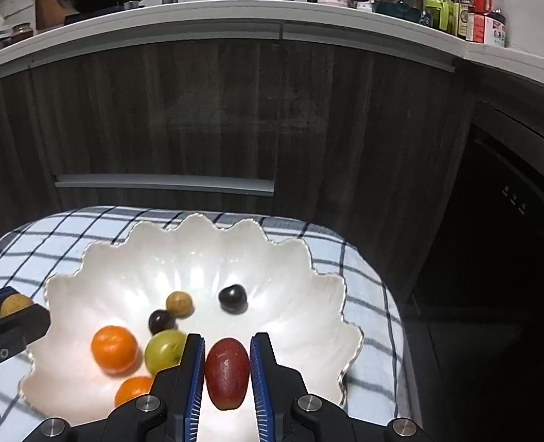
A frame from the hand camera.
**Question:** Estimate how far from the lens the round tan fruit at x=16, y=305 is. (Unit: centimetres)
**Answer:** Roughly 11.9 centimetres

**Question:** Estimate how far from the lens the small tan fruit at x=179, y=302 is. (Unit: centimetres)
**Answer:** Roughly 29.4 centimetres

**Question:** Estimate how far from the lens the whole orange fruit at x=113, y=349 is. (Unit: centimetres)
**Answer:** Roughly 22.7 centimetres

